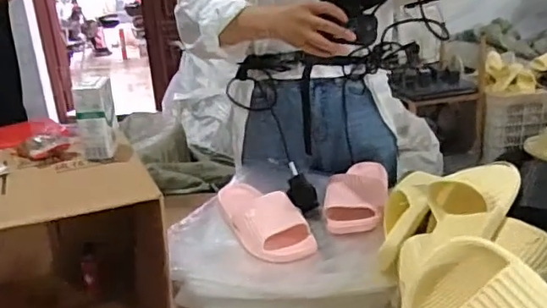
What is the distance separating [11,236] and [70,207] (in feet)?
1.062

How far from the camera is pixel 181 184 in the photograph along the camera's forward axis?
1.340 meters

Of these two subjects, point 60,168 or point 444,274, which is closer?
point 444,274

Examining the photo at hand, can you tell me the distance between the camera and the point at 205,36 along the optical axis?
1.005m

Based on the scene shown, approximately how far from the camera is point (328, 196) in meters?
1.038

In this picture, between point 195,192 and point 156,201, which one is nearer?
point 156,201

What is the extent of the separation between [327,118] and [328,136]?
3.9 centimetres

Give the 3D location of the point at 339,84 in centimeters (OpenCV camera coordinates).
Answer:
(14.1, -14.8, 116.8)

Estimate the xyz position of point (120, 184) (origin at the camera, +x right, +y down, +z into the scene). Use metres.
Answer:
(-0.206, 0.042, 0.744)

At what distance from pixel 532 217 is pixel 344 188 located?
37.2 centimetres

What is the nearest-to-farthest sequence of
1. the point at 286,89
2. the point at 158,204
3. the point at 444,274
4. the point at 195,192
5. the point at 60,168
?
the point at 444,274, the point at 158,204, the point at 60,168, the point at 286,89, the point at 195,192

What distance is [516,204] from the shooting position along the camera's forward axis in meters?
0.775

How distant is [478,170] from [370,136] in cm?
44.5

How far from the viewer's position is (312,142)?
118.6 cm

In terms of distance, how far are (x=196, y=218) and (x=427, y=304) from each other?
72.9 centimetres

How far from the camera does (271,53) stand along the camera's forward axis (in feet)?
3.932

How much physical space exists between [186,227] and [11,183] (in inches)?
14.10

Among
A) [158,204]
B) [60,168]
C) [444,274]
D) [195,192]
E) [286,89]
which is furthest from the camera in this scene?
[195,192]

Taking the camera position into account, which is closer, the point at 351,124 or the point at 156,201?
the point at 156,201

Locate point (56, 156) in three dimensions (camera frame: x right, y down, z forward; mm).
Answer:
(-329, 4, 835)

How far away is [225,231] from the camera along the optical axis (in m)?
1.014

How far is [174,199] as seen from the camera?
4.348 feet

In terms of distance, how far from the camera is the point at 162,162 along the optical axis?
134.9 centimetres
